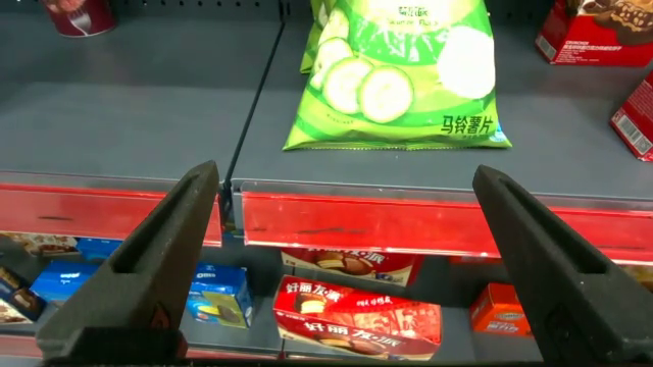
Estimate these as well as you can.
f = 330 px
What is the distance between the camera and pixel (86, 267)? 49.5 cm from the camera.
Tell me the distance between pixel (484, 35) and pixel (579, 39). That's roughly 18.0 cm.
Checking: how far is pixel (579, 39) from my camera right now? The camera is 31.5 cm from pixel (579, 39).
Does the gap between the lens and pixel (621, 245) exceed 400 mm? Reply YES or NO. NO
